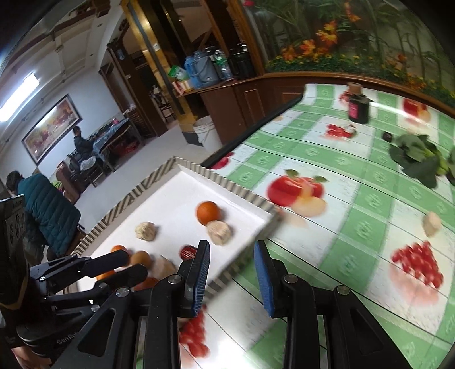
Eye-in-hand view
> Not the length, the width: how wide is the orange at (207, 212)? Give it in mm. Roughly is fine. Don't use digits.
Twenty-nine millimetres.
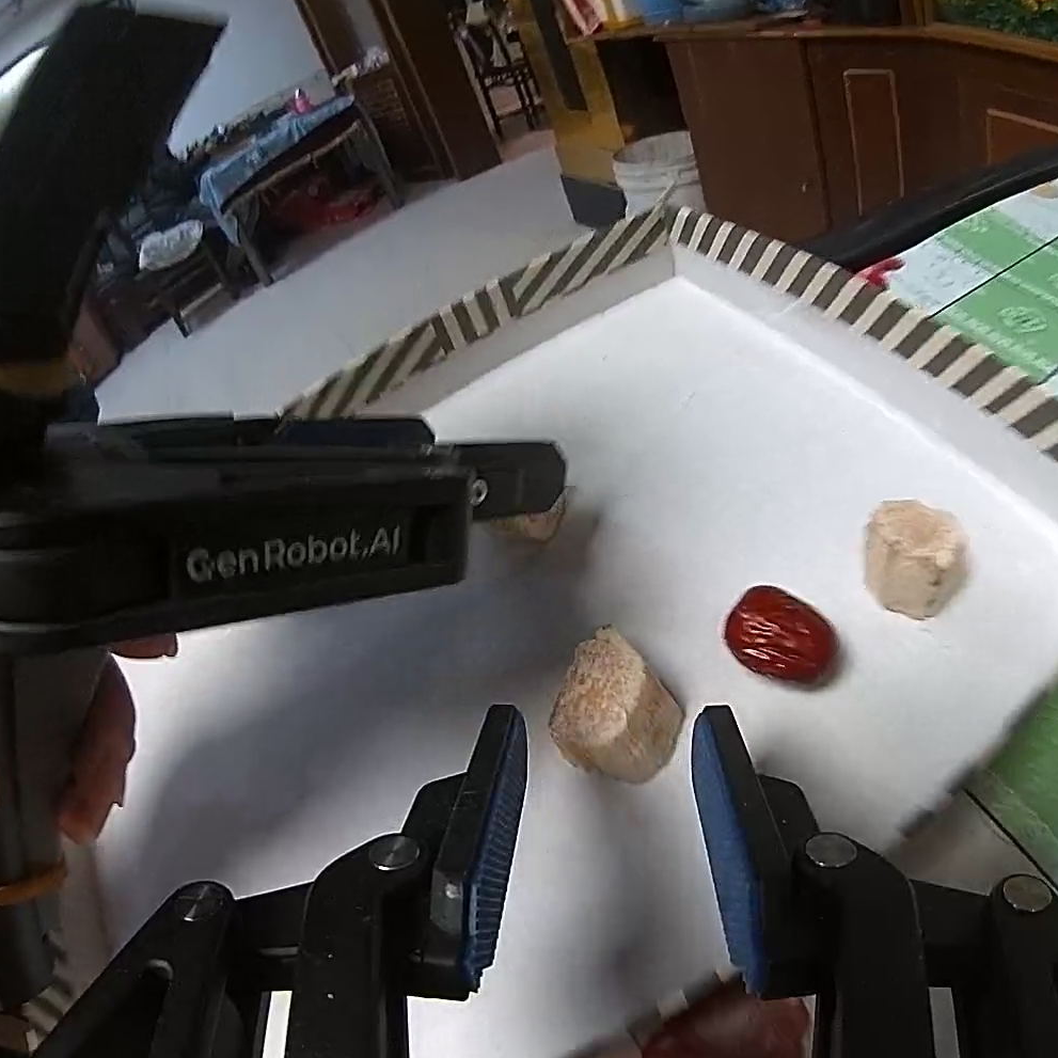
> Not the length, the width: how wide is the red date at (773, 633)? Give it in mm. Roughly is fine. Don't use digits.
Twenty-seven millimetres.
